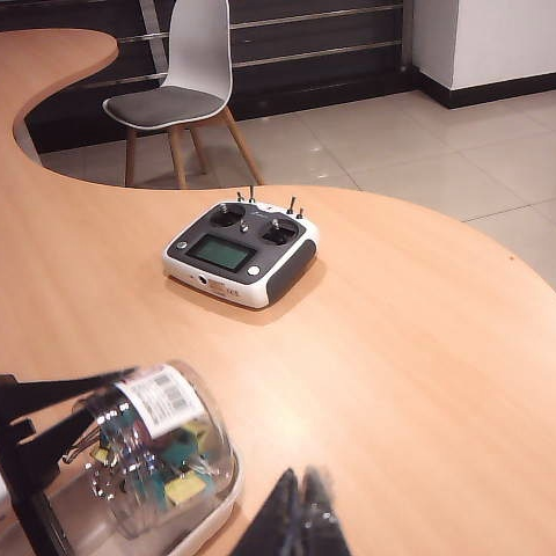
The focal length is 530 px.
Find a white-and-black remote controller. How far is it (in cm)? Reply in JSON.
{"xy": [244, 250], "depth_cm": 66.0}
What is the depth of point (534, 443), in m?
0.483
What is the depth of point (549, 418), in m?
0.503
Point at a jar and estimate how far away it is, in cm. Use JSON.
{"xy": [153, 452], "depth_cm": 32.9}
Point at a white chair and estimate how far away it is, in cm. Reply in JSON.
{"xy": [181, 80], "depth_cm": 230.3}
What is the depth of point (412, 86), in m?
3.589
